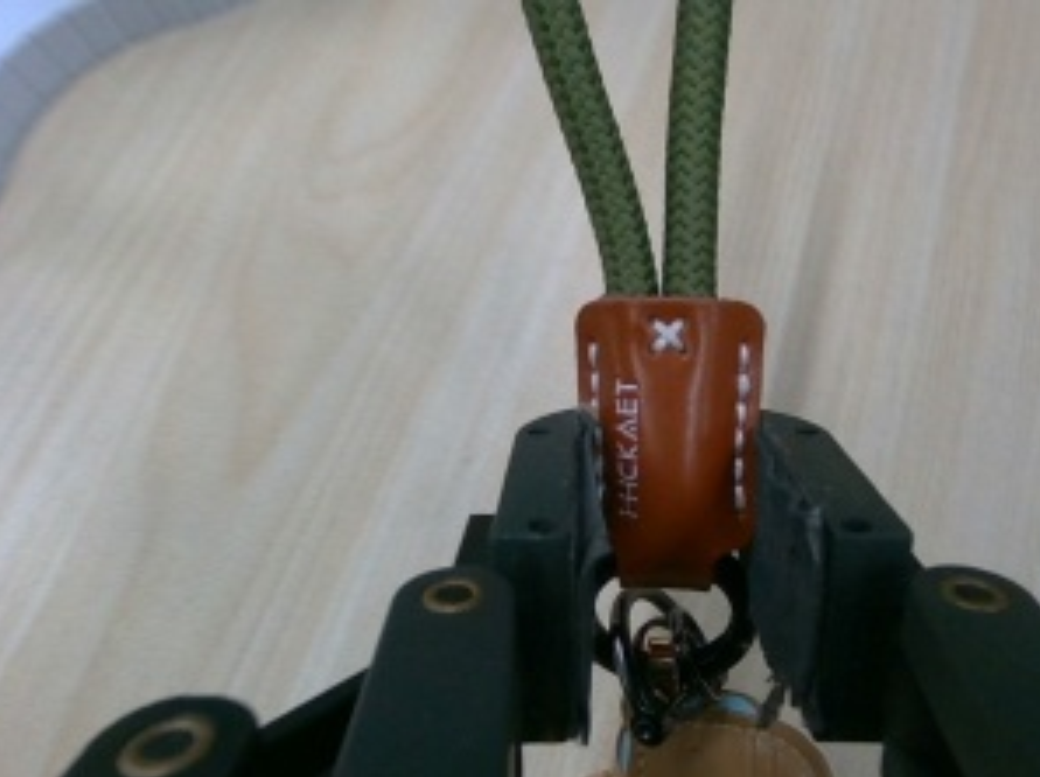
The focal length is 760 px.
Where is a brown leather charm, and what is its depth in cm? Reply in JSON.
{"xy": [670, 348], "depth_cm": 9.8}
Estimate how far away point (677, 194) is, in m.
0.102
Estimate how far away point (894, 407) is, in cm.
15.8
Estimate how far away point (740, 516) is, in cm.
10.1
